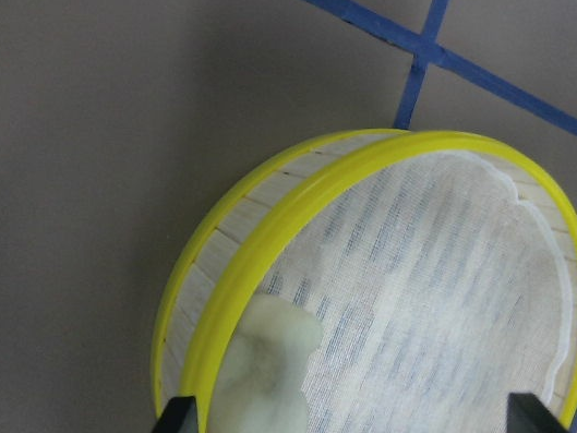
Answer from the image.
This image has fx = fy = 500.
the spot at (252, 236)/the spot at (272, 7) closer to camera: spot at (252, 236)
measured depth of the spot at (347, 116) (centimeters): 24.6
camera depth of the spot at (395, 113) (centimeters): 25.8
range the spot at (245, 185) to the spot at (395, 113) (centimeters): 9.3
